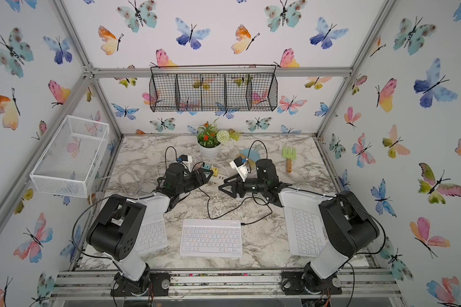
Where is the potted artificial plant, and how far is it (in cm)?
(209, 140), 100.6 cm
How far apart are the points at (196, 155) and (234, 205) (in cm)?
34.7
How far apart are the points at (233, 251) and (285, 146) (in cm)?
64.7
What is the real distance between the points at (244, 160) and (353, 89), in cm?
66.2
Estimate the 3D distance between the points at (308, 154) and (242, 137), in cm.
37.2
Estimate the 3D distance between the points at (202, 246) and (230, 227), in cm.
13.8
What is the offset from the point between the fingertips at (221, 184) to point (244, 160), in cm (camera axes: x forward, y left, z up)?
-6.7, -8.6, 10.1
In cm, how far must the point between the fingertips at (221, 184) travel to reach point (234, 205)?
16.0
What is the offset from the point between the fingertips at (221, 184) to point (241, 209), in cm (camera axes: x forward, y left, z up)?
8.2, -9.7, -12.3
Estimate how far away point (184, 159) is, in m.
0.86
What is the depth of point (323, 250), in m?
0.59
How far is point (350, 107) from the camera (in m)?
1.01
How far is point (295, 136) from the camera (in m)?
1.23
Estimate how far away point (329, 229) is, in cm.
49.7
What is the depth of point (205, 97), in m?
1.03
